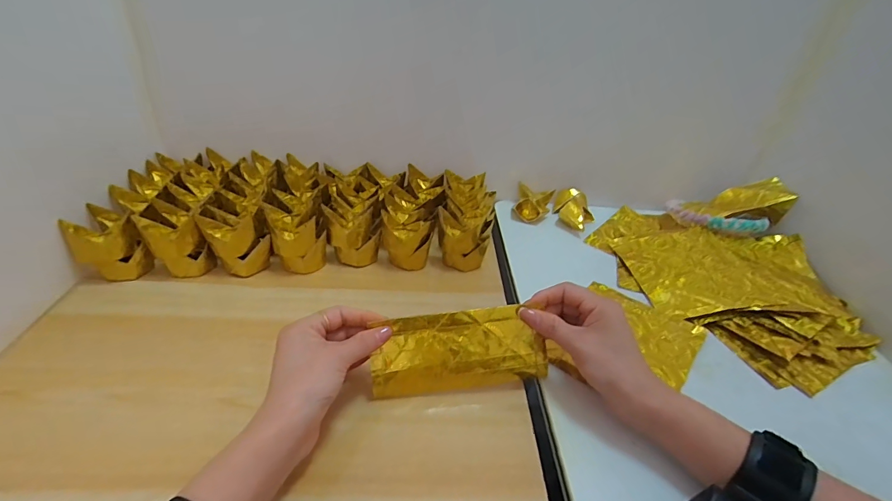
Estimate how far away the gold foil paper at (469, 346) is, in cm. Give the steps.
Endpoints: (368, 361), (543, 339)
Actual size ≈ 15.0 cm
Size in the image = √((543 − 368)² + (361 − 339)²) = 176 px
Focal length ≈ 410 px
Distance from the camera = focal length × actual size ÷ size in the image = 410 × 15.0 ÷ 176 = 34.9 cm
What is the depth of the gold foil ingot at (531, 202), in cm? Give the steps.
Endpoints: (531, 189), (522, 221)
Actual size ≈ 4.9 cm
Size in the image = √((531 − 522)² + (221 − 189)²) = 33 px
Distance from the camera = focal length × actual size ÷ size in the image = 410 × 4.9 ÷ 33 = 60.9 cm
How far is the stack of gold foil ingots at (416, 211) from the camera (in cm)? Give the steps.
Endpoints: (421, 172), (395, 266)
Actual size ≈ 12.9 cm
Size in the image = √((421 − 395)² + (266 − 172)²) = 98 px
Distance from the camera = focal length × actual size ÷ size in the image = 410 × 12.9 ÷ 98 = 54.0 cm
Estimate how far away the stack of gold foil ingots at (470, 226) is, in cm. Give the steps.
Endpoints: (473, 175), (464, 271)
Actual size ≈ 12.8 cm
Size in the image = √((473 − 464)² + (271 − 175)²) = 96 px
Distance from the camera = focal length × actual size ÷ size in the image = 410 × 12.8 ÷ 96 = 54.7 cm
